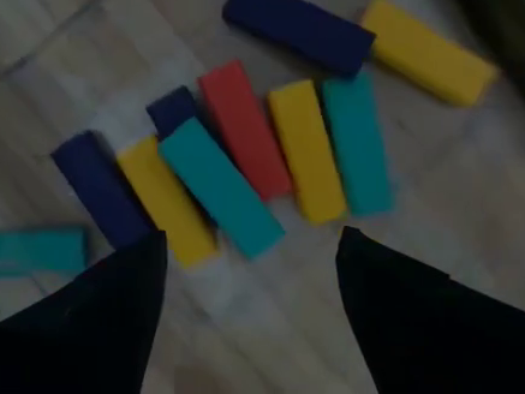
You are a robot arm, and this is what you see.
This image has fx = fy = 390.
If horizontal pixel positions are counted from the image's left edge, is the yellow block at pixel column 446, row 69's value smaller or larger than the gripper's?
larger
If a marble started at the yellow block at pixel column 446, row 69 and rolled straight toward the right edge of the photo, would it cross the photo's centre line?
no
